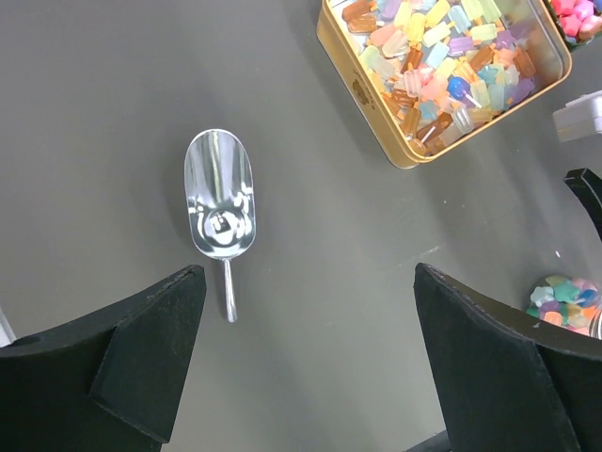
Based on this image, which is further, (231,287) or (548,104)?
(548,104)

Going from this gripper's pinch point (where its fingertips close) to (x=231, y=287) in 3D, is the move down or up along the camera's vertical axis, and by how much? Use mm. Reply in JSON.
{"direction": "down", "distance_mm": 40}

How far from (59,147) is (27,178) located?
0.139 ft

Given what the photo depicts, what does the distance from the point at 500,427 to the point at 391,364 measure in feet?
1.069

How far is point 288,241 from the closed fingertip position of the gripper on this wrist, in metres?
0.226

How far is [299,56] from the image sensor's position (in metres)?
0.373

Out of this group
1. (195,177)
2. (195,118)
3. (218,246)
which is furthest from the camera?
(195,118)

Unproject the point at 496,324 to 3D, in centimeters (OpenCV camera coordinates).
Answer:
(4.4, 2.3, 8.5)

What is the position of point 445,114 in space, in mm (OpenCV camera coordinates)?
(143, -115, 375)

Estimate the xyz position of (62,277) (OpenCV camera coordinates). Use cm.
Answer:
(-23.7, 4.9, 35.4)

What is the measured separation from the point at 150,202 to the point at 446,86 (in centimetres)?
32.2

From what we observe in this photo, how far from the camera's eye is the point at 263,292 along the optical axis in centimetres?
37.3

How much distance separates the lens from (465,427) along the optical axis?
0.100 m

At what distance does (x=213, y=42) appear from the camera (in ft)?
1.196

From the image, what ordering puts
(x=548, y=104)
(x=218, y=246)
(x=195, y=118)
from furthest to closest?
1. (x=548, y=104)
2. (x=195, y=118)
3. (x=218, y=246)

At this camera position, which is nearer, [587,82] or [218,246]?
[218,246]

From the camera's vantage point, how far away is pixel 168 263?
1.192 ft

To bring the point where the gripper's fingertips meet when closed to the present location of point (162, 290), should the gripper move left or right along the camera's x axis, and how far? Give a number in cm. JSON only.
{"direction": "left", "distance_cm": 4.5}

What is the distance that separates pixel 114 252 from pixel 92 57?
19.1cm

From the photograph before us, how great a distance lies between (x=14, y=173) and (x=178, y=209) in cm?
15.8

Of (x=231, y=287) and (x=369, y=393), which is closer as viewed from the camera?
(x=231, y=287)

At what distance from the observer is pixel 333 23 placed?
328 mm

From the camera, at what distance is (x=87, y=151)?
1.164 ft

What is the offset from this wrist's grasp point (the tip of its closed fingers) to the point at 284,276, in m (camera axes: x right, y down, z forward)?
(-0.023, 0.031, 0.225)

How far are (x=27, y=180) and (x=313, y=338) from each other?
0.320 m

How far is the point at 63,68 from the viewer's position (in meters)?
0.352

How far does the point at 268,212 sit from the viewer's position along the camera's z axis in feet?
1.222
